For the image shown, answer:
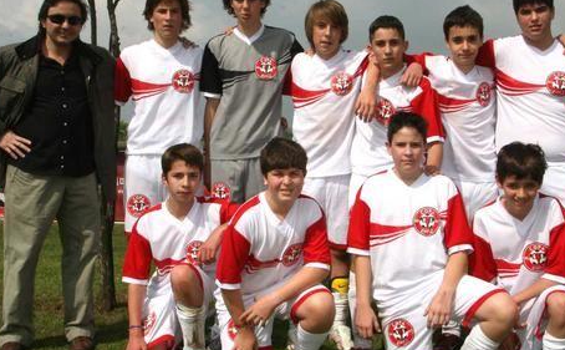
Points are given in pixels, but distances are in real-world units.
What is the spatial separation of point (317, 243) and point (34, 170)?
2.12m

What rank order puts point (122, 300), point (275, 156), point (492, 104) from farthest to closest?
point (122, 300) → point (492, 104) → point (275, 156)

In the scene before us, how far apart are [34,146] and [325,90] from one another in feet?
6.85

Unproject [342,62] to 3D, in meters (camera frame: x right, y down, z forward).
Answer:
(0.43, -0.80, 5.04)

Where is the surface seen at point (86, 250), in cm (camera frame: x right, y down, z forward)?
(-143, 55, 512)

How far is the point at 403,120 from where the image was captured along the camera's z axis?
4271 millimetres

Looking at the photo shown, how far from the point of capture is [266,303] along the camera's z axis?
13.4ft

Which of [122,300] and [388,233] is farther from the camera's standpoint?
[122,300]

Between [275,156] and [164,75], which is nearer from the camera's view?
[275,156]

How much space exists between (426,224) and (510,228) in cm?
53

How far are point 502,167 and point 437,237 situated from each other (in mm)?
570

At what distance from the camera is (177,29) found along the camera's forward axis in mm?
5157

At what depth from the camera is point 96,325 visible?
571 cm

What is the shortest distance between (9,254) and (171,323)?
129cm

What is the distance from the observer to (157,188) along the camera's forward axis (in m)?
5.07

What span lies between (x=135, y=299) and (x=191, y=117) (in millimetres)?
1366

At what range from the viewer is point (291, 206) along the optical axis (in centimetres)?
431

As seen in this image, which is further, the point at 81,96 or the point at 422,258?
the point at 81,96

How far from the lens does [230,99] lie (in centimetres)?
509

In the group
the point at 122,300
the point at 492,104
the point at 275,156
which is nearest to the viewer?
the point at 275,156

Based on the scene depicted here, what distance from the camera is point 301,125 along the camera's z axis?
16.7ft

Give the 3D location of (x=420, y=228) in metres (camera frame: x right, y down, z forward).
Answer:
(0.83, 0.32, 4.26)

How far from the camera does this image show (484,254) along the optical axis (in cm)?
436
